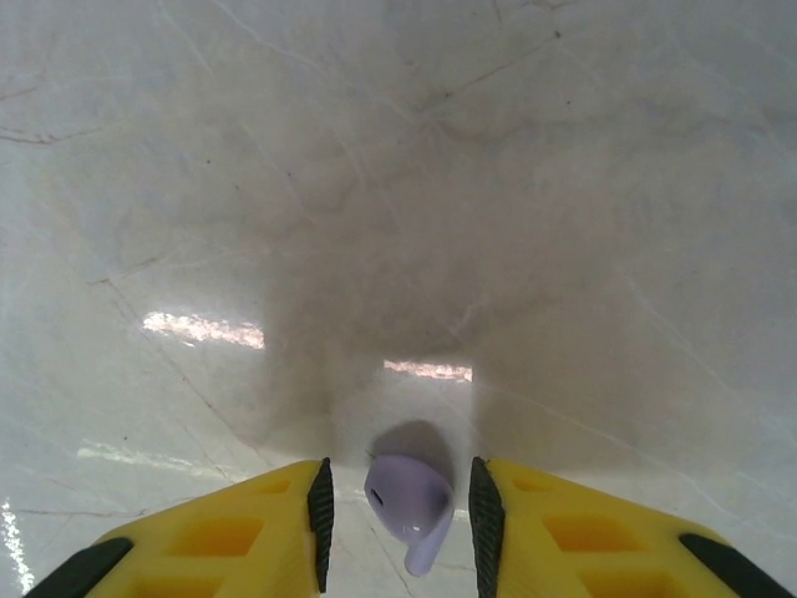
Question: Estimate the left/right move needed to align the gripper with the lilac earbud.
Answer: Right by 0.002 m

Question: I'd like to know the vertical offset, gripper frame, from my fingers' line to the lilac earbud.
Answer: Down by 0.002 m

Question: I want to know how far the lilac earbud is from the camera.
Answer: About 0.093 m

